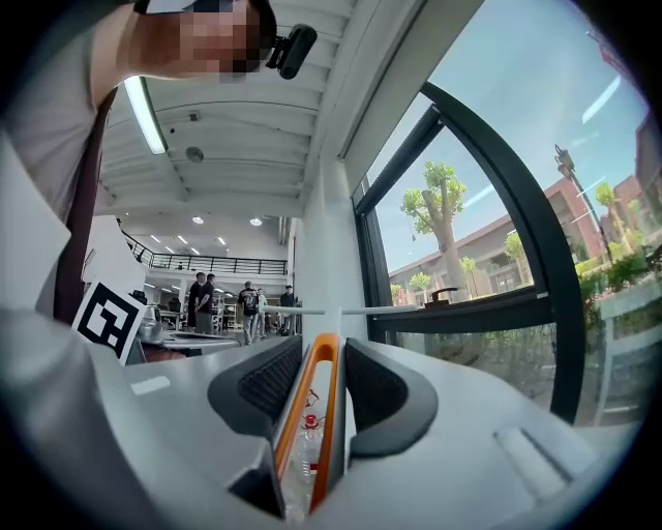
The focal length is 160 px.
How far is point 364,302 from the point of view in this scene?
98.6cm

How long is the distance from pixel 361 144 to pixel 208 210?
2275 millimetres

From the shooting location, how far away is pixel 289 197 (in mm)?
2275

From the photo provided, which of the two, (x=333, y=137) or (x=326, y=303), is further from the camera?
(x=333, y=137)

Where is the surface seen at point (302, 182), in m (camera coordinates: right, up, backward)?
(-0.311, 1.020, -1.848)

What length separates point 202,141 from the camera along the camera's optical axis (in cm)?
121.0

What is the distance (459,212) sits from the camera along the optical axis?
517 mm

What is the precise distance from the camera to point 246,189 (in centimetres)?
203.6

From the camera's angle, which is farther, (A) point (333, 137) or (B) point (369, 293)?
(A) point (333, 137)

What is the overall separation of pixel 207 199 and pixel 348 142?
213.9 cm

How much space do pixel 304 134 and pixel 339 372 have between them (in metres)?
1.942

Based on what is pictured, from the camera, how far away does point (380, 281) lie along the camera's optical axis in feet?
3.212

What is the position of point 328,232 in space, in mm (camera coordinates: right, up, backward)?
(9, 215, -1078)

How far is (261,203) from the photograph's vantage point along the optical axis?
2167mm

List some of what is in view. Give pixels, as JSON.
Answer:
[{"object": "blade", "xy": [332, 311]}]

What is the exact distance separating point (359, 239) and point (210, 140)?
1.947 m

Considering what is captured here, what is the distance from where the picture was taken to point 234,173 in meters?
1.731

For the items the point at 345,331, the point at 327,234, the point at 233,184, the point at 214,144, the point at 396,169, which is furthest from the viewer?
the point at 233,184
